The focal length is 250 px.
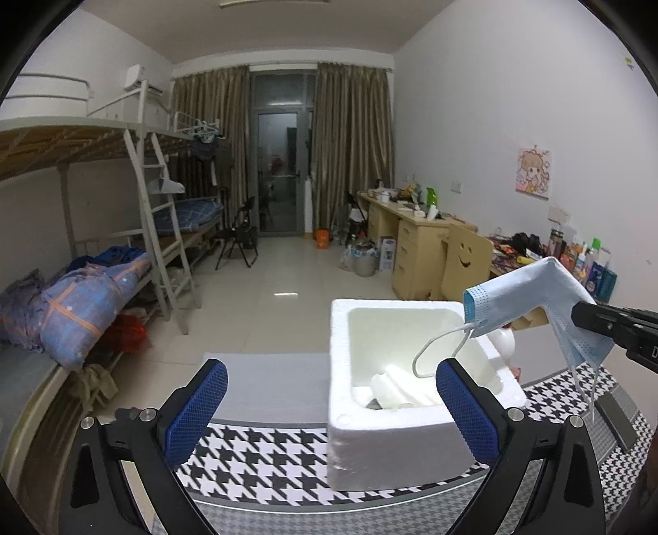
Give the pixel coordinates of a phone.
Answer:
(617, 420)

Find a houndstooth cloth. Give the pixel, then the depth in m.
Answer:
(255,457), 0.260 m

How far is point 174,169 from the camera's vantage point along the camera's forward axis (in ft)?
9.694

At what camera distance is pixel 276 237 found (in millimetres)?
3816

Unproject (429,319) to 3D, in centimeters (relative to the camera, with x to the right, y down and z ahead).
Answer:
(12.3, 4.1, 30.0)

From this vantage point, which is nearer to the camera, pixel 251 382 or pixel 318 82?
pixel 251 382

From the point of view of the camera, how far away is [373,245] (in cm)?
256.2

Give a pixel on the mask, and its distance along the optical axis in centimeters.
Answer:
(531, 296), 15.0 centimeters

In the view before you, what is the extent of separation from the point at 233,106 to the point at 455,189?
3.052 m

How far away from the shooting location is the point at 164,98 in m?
2.286

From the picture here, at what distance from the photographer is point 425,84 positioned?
2.064 metres

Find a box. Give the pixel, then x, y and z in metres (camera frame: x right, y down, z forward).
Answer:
(391, 428), at (0.042, 0.098, 0.152)

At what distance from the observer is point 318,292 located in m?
2.272

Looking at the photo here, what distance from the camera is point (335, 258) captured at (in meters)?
3.064

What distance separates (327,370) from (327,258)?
268.6 cm

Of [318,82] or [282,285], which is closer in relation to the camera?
[282,285]

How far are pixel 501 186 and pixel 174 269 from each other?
271.5cm

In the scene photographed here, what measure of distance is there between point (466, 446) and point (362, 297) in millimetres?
2038

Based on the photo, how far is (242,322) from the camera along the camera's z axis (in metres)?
1.797

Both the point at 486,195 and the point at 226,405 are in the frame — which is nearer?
the point at 226,405

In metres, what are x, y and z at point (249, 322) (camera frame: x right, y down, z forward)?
(-0.608, 0.268, 1.812)
